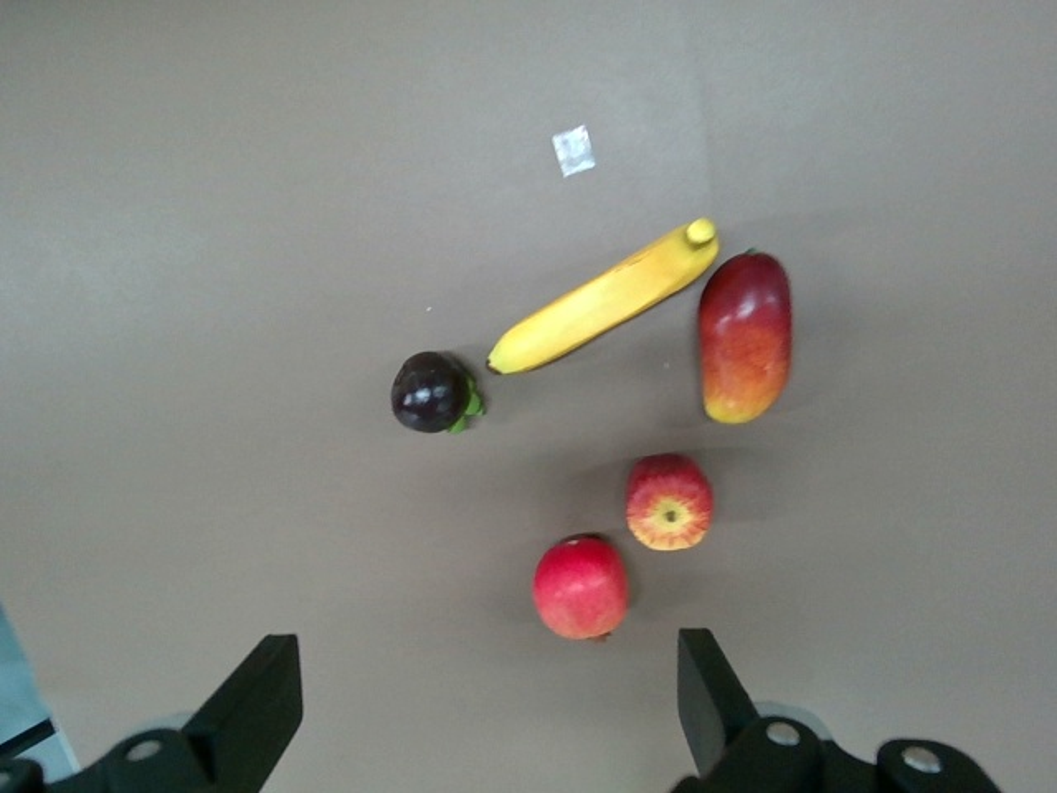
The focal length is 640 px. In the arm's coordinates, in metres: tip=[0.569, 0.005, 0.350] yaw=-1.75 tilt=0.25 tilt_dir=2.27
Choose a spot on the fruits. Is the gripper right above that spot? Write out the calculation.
Fruits: at (580, 588)
Spot straight below the gripper: (593, 358)
Gap right in the image ≈ -0.003 m
Gap up in the image ≈ -0.165 m
Image right, in the arm's axes = (cos(yaw), sin(yaw)) = (cos(-1.75), sin(-1.75)) = (-0.178, -0.984)
Image up, in the arm's axes = (-sin(yaw), cos(yaw)) = (0.984, -0.178)
Move = gap right × image right + gap up × image up = -0.003 × (-0.178, -0.984) + (-0.165) × (0.984, -0.178) = (-0.162, 0.032) m
New position = tip + move = (0.569, 0.005) + (-0.162, 0.032) = (0.407, 0.037) m
Length of the move = √((-0.162)² + 0.032²) = 0.165 m
Lined up (within 0.02 m)? 0.165 ≥ 0.02, so no
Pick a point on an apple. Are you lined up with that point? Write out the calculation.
Apple: at (669, 501)
Spot straight below the gripper: (593, 358)
Gap right in the image ≈ 0.060 m
Gap up in the image ≈ -0.090 m
Image right, in the arm's axes = (cos(yaw), sin(yaw)) = (cos(-1.75), sin(-1.75)) = (-0.178, -0.984)
Image up, in the arm's axes = (-sin(yaw), cos(yaw)) = (0.984, -0.178)
Move = gap right × image right + gap up × image up = 0.060 × (-0.178, -0.984) + (-0.090) × (0.984, -0.178) = (-0.099, -0.043) m
New position = tip + move = (0.569, 0.005) + (-0.099, -0.043) = (0.470, -0.038) m
Length of the move = √((-0.099)² + (-0.043)²) = 0.108 m
Lined up (within 0.02 m)? 0.108 ≥ 0.02, so no
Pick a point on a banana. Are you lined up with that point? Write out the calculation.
Banana: at (603, 299)
Spot straight below the gripper: (593, 358)
Gap right in the image ≈ 0.009 m
Gap up in the image ≈ 0.050 m
Image right, in the arm's axes = (cos(yaw), sin(yaw)) = (cos(-1.75), sin(-1.75)) = (-0.178, -0.984)
Image up, in the arm's axes = (-sin(yaw), cos(yaw)) = (0.984, -0.178)
Move = gap right × image right + gap up × image up = 0.009 × (-0.178, -0.984) + 0.050 × (0.984, -0.178) = (0.048, -0.018) m
New position = tip + move = (0.569, 0.005) + (0.048, -0.018) = (0.617, -0.013) m
Length of the move = √(0.048² + (-0.018)²) = 0.051 m
Lined up (within 0.02 m)? 0.051 ≥ 0.02, so no
